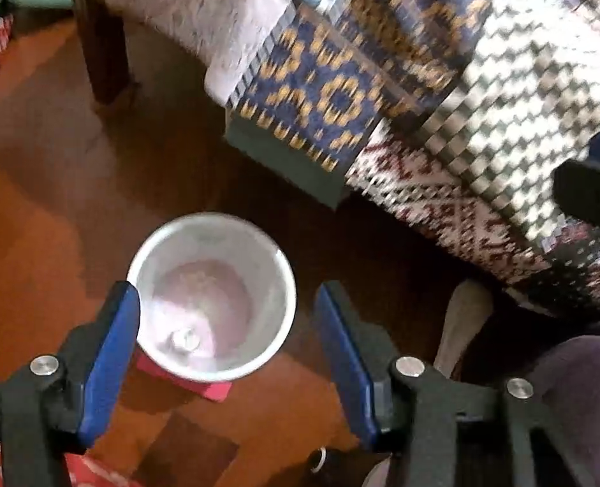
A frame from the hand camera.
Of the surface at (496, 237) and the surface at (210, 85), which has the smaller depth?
the surface at (210, 85)
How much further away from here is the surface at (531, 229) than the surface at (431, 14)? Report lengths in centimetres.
about 7.2 centimeters
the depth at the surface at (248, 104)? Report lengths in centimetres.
about 29.3 centimeters
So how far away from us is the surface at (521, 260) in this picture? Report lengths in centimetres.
about 37.3 centimeters
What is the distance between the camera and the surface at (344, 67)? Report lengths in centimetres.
about 30.4 centimeters
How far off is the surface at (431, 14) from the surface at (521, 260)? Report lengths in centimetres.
about 25.9 centimeters
